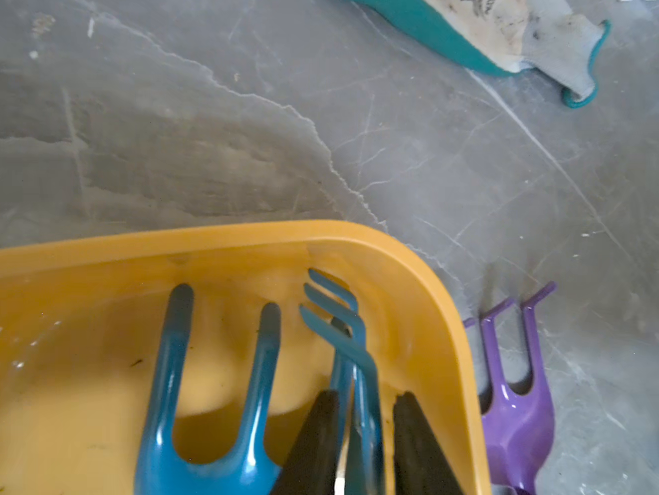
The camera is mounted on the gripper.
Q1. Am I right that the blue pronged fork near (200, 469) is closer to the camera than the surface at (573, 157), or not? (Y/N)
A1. Y

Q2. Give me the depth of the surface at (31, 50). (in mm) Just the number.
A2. 140

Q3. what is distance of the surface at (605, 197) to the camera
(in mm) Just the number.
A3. 225

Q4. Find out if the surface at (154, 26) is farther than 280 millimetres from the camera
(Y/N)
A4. N

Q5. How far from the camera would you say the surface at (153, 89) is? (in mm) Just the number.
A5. 151

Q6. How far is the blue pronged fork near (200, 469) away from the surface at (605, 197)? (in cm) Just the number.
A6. 28.7

